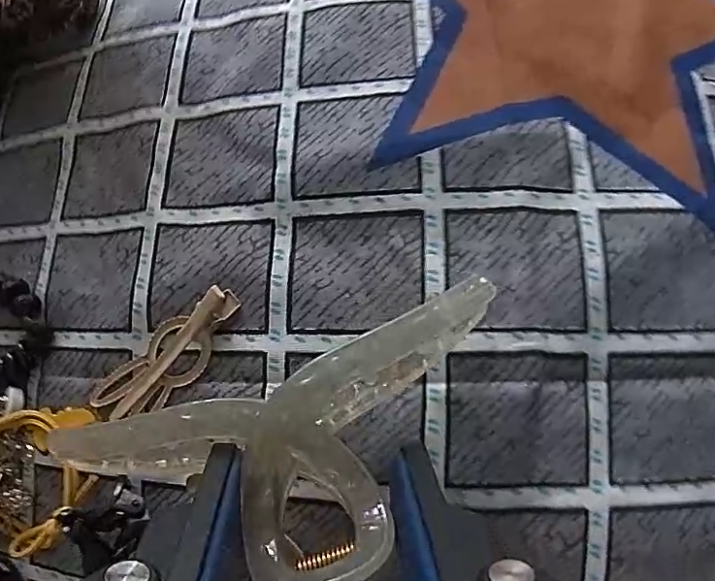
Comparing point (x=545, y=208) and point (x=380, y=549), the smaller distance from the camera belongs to point (x=380, y=549).
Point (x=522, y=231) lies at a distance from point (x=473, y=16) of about 7.7 centimeters.
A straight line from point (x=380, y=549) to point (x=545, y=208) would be 9.9 centimeters long.
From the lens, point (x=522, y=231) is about 15.8 centimeters away.
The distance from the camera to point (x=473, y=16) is 18.0 centimeters.
